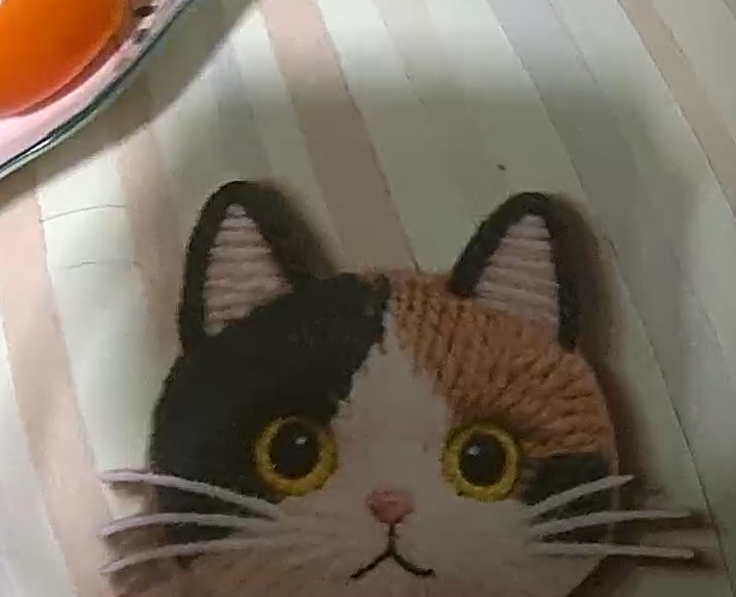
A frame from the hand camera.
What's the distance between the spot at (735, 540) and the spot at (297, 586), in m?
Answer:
around 0.114m
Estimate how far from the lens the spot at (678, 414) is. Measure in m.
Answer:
around 0.148m
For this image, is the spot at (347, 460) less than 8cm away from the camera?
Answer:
no
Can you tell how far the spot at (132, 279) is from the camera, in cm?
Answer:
around 16.3cm
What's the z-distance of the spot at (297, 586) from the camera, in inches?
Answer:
around 5.4in
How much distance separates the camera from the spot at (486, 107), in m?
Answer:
around 0.175m
